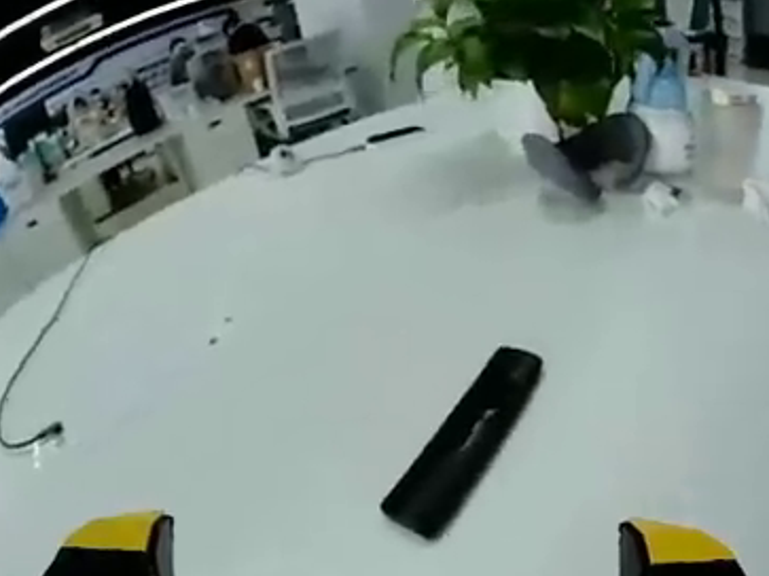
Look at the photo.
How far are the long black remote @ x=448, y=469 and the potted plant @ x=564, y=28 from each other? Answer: 490 millimetres
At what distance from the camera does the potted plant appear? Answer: 437 millimetres
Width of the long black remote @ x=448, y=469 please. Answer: 39 millimetres
